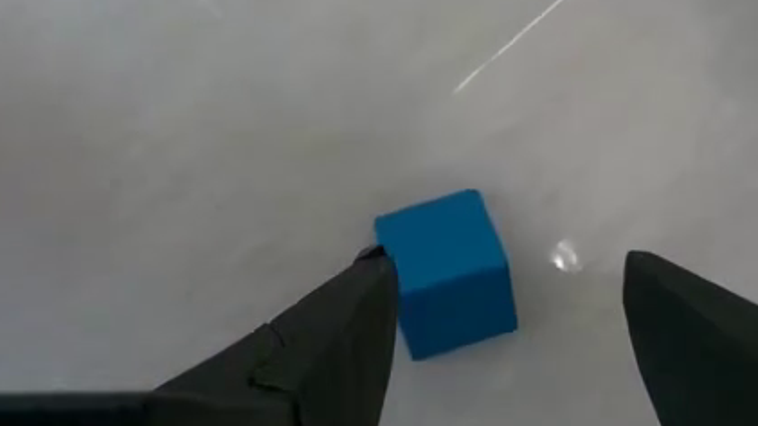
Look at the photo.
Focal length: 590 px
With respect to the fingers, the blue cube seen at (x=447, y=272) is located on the left.
